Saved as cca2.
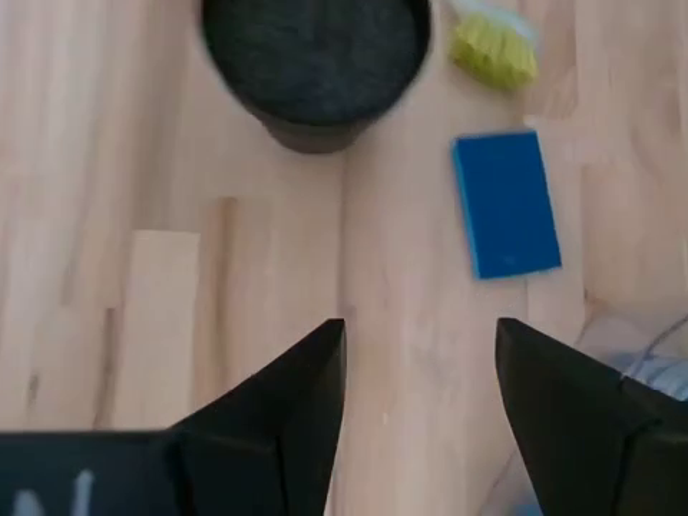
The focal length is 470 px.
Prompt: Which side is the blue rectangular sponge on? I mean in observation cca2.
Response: right

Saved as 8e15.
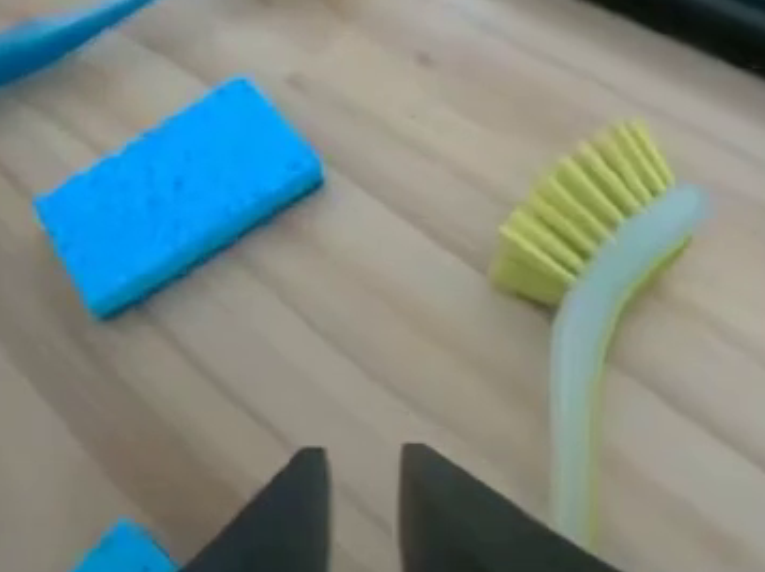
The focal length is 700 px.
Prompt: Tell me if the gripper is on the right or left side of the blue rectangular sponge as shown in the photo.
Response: right

